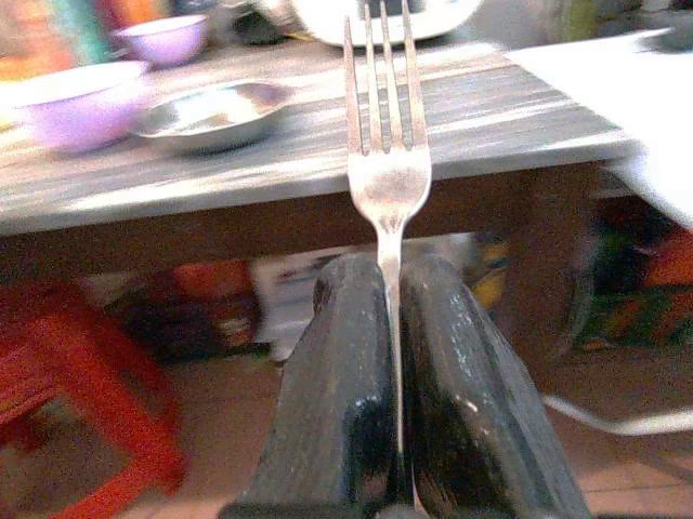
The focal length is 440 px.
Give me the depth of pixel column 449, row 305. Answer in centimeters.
7.2 centimeters
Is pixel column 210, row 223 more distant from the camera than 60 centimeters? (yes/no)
no
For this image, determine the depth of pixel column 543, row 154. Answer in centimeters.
33.4 centimeters
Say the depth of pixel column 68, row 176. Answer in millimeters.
399 millimeters
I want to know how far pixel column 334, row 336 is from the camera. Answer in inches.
2.6 inches
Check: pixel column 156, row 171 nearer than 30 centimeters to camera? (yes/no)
no
